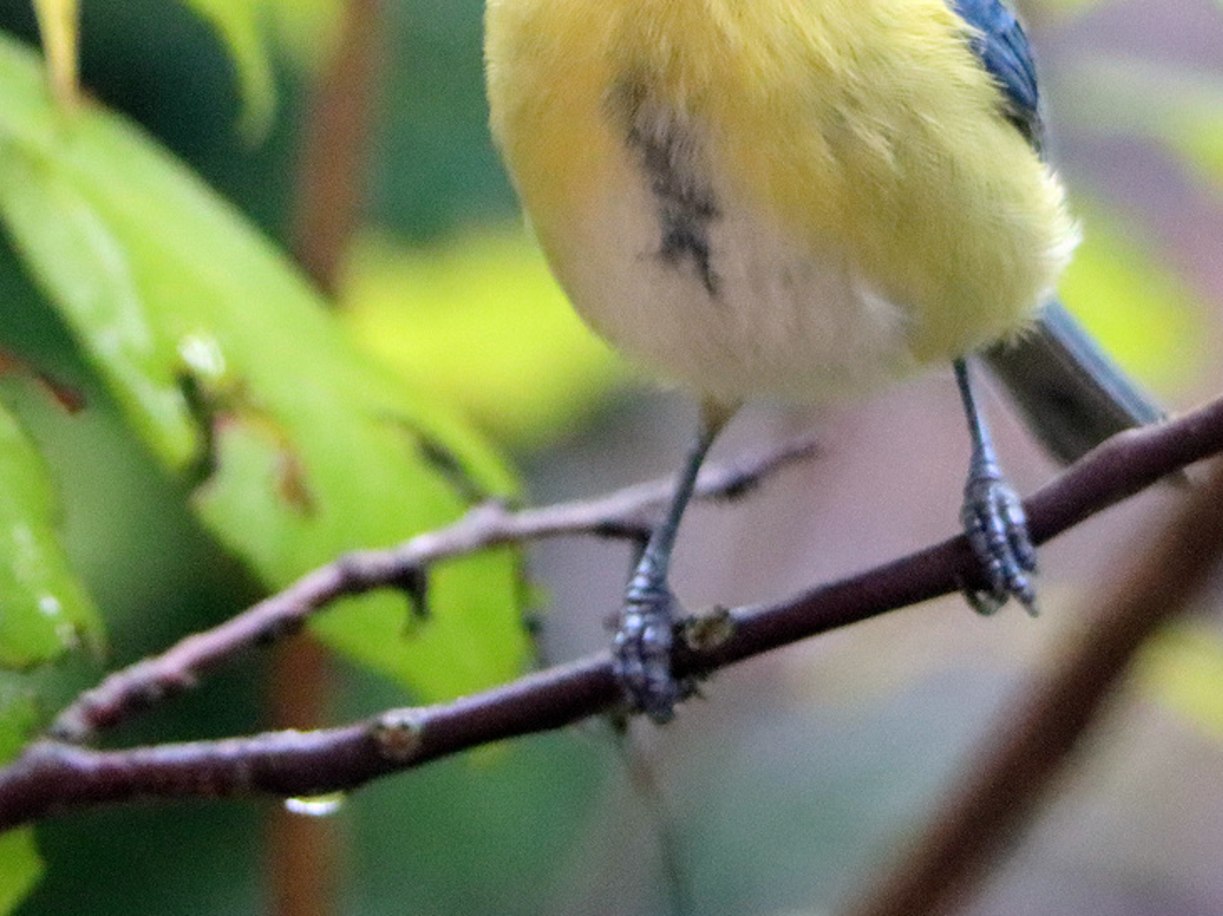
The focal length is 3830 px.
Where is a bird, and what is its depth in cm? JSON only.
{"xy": [789, 87], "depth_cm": 36.6}
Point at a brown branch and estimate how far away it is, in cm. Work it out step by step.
Location: (392, 573)
Opposite edges: (51, 722), (803, 439)
Size in pixels = √((803 - 51)² + (722 - 439)²) = 803 px
Real size ≈ 6.5 cm
Distance from the camera = focal length · real size / size in pixels = 3830 · 6.5 / 803 = 31.0 cm
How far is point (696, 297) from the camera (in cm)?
37.0
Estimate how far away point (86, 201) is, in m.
0.34
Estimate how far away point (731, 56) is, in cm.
36.9
